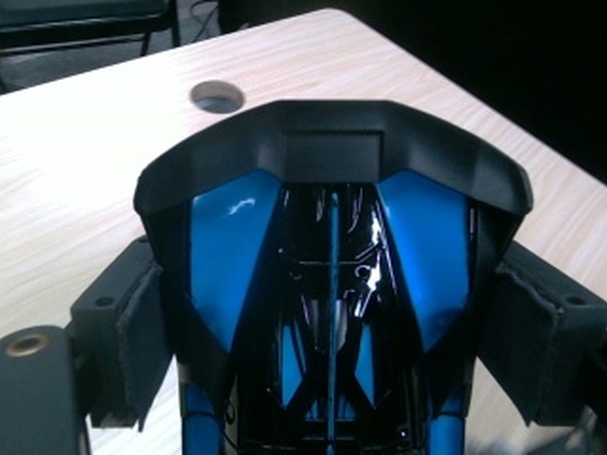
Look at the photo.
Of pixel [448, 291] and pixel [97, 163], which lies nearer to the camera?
pixel [448, 291]
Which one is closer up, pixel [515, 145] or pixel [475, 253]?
pixel [475, 253]
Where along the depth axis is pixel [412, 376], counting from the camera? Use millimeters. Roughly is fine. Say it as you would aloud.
seventy-three millimetres
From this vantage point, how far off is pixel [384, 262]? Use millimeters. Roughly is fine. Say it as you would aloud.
seventy millimetres
